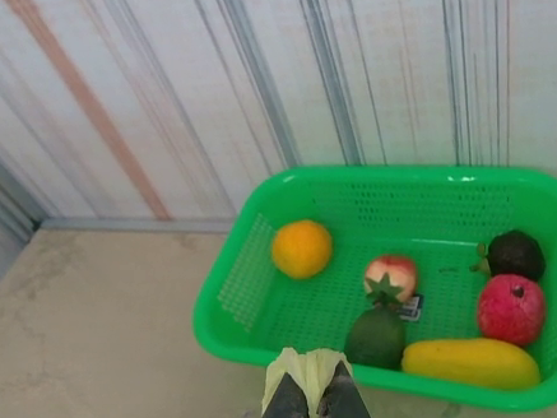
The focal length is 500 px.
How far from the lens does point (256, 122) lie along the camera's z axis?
0.634 m

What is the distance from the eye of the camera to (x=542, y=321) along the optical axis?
0.458 m

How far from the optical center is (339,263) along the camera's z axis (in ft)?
2.089

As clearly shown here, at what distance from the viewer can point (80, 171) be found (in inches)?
32.42

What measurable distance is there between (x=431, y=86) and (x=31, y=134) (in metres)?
0.604

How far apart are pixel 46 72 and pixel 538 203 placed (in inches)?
24.72

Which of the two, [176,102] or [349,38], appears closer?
[349,38]

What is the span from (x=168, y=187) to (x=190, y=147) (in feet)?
0.359

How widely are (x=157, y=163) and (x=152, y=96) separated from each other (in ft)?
0.410

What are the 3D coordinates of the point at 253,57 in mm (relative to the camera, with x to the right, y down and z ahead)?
(-28, -168, 565)

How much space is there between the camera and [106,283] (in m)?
0.760

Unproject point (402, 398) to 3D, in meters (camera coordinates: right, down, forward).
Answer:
(0.125, 0.192, 0.497)

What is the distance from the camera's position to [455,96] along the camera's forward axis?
0.517 metres

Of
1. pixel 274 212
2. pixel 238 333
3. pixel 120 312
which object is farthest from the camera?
pixel 120 312

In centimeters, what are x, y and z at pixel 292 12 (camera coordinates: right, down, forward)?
(1.5, -19.8, 50.8)

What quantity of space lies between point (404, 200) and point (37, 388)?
1.726ft

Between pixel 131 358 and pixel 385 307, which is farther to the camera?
pixel 131 358

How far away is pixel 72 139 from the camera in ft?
2.535

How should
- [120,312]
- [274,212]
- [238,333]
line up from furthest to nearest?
[120,312] > [274,212] > [238,333]

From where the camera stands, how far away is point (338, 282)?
0.617 m

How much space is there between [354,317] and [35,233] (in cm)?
62.4

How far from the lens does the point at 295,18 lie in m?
0.513
